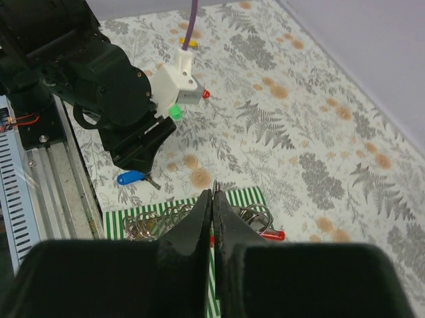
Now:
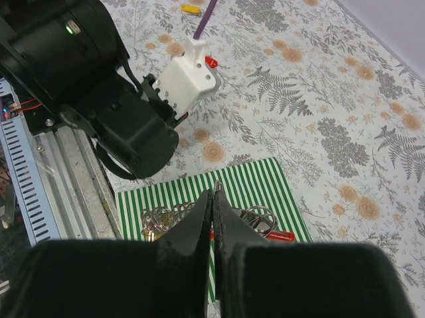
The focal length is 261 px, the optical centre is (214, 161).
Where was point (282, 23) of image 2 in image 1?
[271, 62]
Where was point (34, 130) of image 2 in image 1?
[27, 145]
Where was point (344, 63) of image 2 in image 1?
[326, 103]
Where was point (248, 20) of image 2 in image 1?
[240, 57]
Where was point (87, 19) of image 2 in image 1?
moved
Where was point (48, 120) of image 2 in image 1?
[42, 136]
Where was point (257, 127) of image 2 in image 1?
[243, 157]
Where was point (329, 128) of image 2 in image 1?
[309, 162]
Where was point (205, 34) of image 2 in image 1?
[200, 66]
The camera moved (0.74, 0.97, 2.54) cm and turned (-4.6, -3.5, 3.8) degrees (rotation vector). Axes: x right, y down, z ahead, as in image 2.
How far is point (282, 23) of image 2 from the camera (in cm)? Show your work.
Match in image 1: (271, 62)
Lens distortion: small
Without the rotation = (271, 62) rotated by (4.6, 3.5, -3.8) degrees = (283, 31)
Parallax in y = 31 - 23 = 8 px, too small to triangulate
Depth: about 63.6 cm
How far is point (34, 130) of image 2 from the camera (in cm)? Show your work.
Match in image 1: (27, 145)
Lens distortion: small
Without the rotation = (27, 145) rotated by (4.6, 3.5, -3.8) degrees = (48, 136)
Parallax in x = 48 - 34 = 14 px
Pixels from centre = 48 - 214 = -166 px
Depth = (focal length * move right - pixels from centre * move ahead) / parallax = (261 * 0.74 - (-166) * 2.54) / 14 = (193.14 - (-421.64)) / 14 = 614.78 / 14 = 43.9 cm
